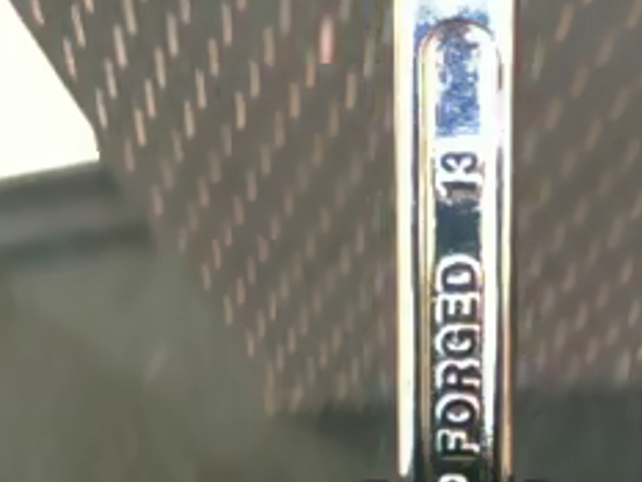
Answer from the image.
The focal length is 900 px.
In camera coordinates, the spot at (524, 218) has a depth of 0.381m.
Straight-line distance, the spot at (100, 285) to the spot at (103, 447): 0.134m.
From the lens, the spot at (28, 428) is about 0.598m away.
In camera coordinates, the spot at (232, 422) has a depth of 0.530m.
